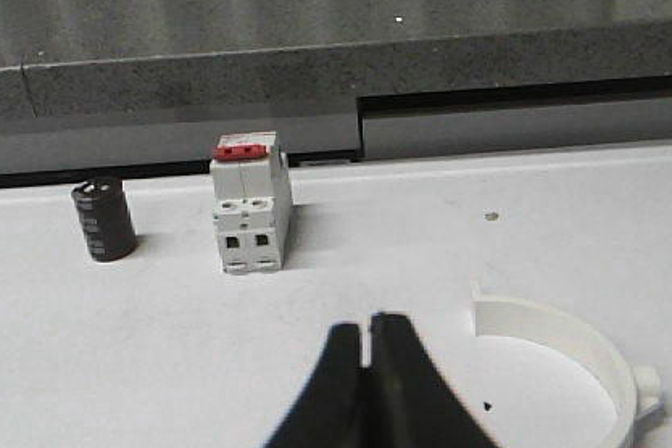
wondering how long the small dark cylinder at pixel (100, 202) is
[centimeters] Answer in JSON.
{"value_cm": 5.2}
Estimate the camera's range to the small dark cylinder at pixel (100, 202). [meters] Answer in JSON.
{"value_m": 0.481}
